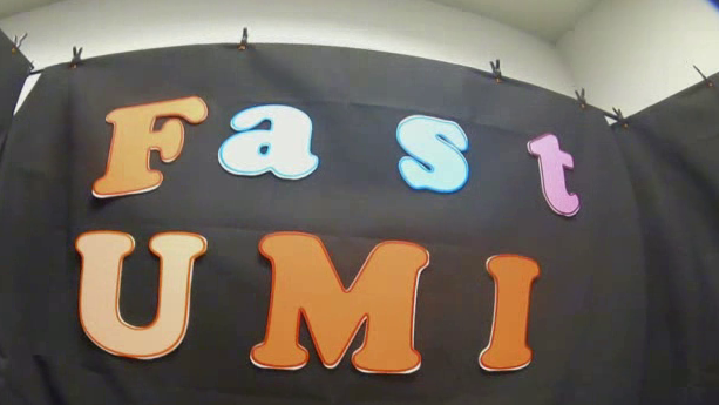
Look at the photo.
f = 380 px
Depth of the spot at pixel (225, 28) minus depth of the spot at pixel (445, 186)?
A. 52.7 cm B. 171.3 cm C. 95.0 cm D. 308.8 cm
A. 52.7 cm
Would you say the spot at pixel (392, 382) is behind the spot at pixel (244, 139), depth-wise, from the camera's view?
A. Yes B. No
B. No
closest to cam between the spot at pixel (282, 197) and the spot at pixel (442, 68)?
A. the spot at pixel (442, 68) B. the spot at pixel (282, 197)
B. the spot at pixel (282, 197)
